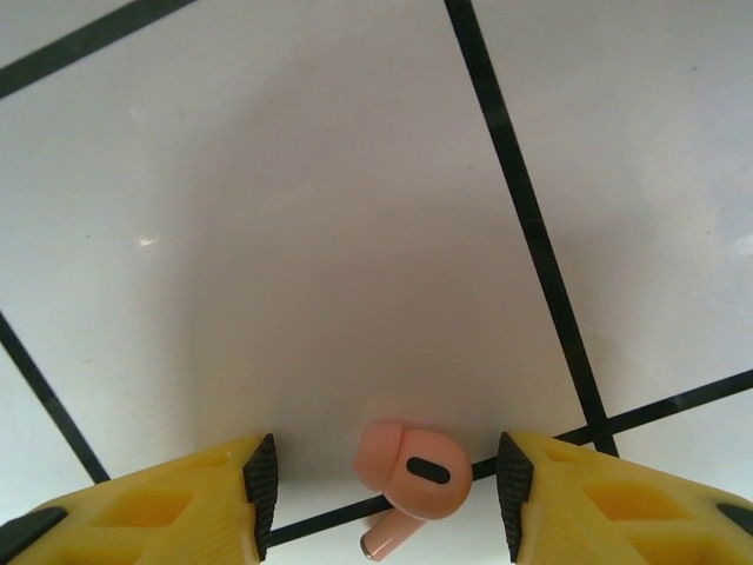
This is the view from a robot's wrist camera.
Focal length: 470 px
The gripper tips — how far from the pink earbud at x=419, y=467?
0.01 m
